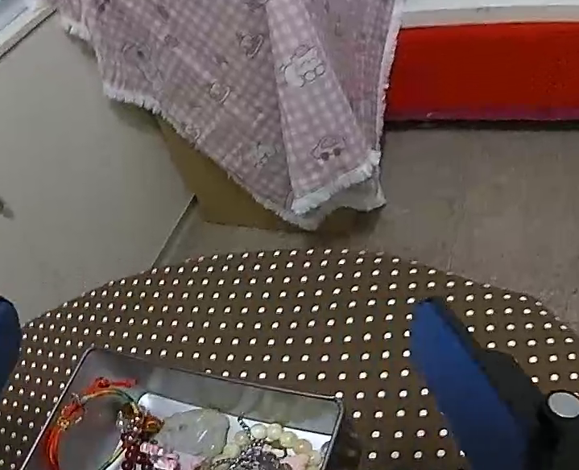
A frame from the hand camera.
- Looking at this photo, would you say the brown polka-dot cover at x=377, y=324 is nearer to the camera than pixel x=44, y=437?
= nope
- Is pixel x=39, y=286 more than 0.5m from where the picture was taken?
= yep
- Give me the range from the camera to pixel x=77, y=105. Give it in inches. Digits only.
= 37.1
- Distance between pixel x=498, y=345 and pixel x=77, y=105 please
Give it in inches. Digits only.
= 37.0
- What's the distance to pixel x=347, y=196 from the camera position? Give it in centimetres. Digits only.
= 111.4
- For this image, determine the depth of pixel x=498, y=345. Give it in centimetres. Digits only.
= 25.9
